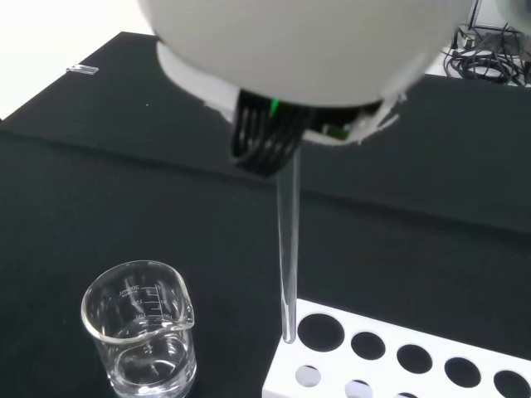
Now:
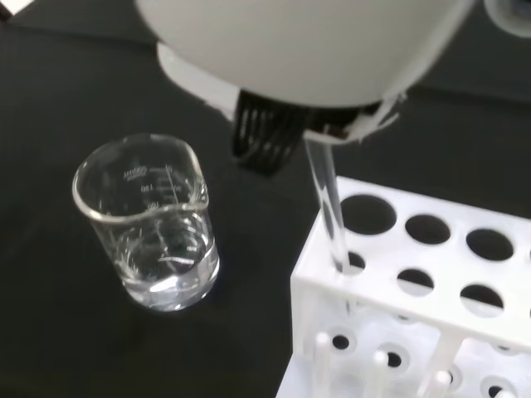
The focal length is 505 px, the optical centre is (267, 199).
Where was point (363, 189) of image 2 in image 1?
[318, 309]
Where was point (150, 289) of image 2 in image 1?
[136, 393]
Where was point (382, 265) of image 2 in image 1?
[333, 377]
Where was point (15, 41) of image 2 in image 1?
[6, 148]
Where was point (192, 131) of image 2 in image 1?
[170, 239]
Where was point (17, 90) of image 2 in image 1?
[9, 196]
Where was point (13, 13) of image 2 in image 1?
[2, 119]
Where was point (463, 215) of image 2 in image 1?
[395, 333]
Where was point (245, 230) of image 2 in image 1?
[217, 333]
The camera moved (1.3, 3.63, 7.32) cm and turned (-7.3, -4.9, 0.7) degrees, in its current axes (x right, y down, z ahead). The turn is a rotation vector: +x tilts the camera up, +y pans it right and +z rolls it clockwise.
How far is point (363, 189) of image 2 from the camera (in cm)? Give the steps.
Match in image 1: (318, 309)
Lens distortion: small
Without the rotation = (318, 309) rotated by (7.3, 4.9, -0.7) degrees = (362, 243)
Disparity in y = 243 − 189 = 54 px
Pixels from centre = 243 − 199 = 44 px
Depth = (focal length × move down − pixels from centre × move ahead) / disparity = (505 × 3.63 − 44 × 7.32) / 54 = (1833.15 − 322.08) / 54 = 1511.07 / 54 = 28.0 cm
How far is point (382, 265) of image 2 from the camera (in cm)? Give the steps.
Match in image 1: (333, 377)
Lens distortion: small
Without the rotation = (333, 377) rotated by (7.3, 4.9, -0.7) degrees = (376, 308)
Disparity in y = 308 − 265 = 43 px
Pixels from centre = 308 − 199 = 109 px
Depth = (focal length × move down − pixels from centre × move ahead) / disparity = (505 × 3.63 − 109 × 7.32) / 43 = (1833.15 − 797.88) / 43 = 1035.27 / 43 = 24.1 cm
